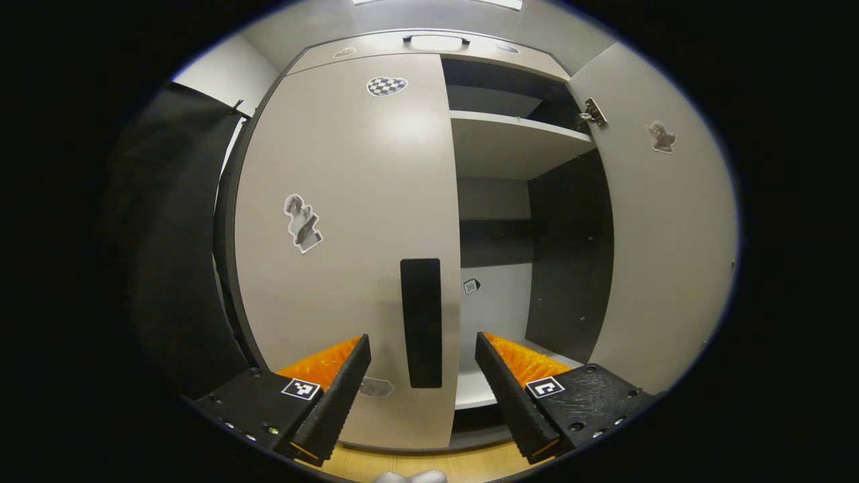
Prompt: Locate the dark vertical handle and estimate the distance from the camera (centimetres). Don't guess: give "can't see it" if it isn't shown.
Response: (421, 322), 17.4 centimeters

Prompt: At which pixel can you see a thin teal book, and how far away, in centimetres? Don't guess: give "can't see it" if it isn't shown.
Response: can't see it

